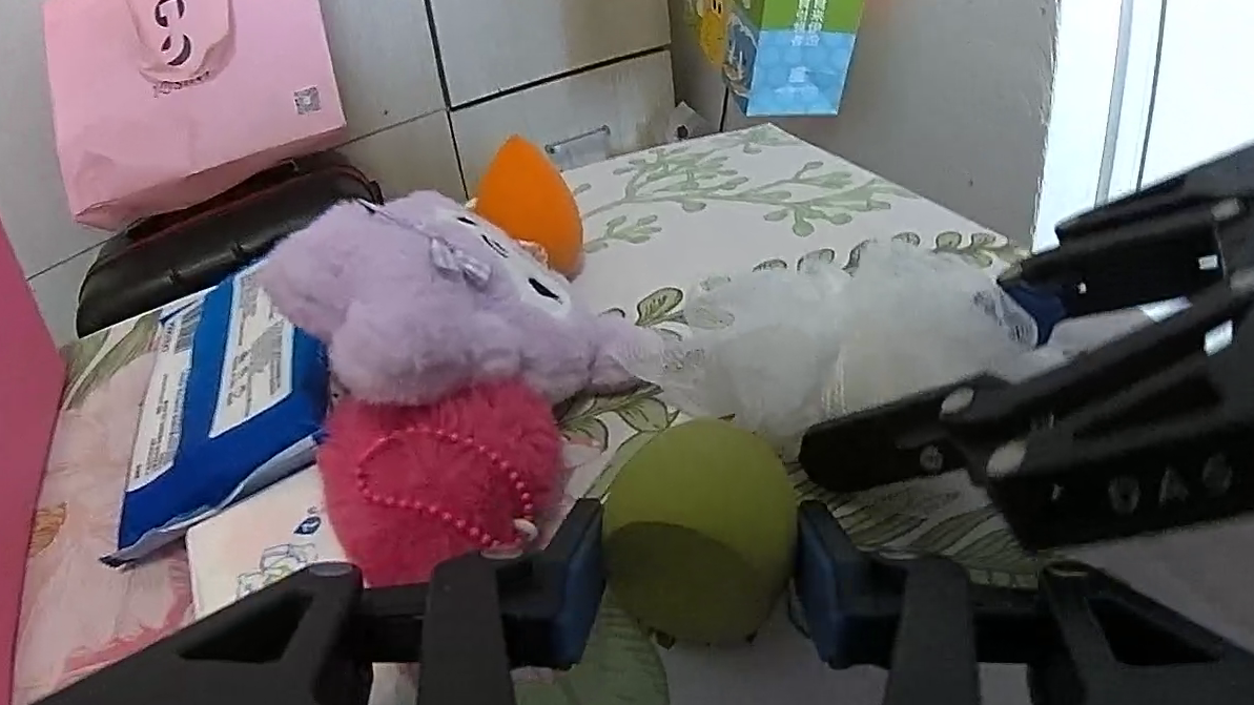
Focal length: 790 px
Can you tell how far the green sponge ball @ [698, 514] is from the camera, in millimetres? Roughly 128 millimetres.
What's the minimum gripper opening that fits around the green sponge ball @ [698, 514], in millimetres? It measures about 33 millimetres.
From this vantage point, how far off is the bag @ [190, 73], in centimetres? Its depth is about 64.2 centimetres.
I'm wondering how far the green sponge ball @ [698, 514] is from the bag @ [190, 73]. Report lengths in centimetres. I get 78.0 centimetres.
